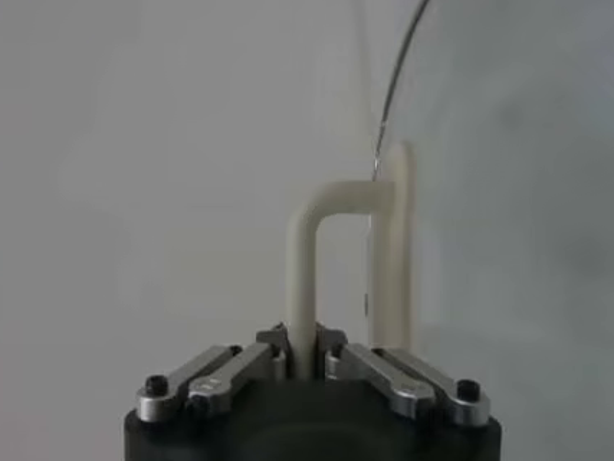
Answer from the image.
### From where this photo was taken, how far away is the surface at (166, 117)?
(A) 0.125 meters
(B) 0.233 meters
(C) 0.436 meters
(C) 0.436 meters

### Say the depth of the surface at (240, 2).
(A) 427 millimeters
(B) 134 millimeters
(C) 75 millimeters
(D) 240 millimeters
(A) 427 millimeters

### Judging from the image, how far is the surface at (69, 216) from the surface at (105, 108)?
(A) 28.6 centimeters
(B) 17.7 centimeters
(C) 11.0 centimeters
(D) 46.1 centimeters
(C) 11.0 centimeters

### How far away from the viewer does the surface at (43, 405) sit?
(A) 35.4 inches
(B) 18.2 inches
(B) 18.2 inches

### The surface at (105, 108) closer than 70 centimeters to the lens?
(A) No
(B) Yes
(B) Yes

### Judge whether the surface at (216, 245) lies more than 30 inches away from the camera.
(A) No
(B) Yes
(A) No

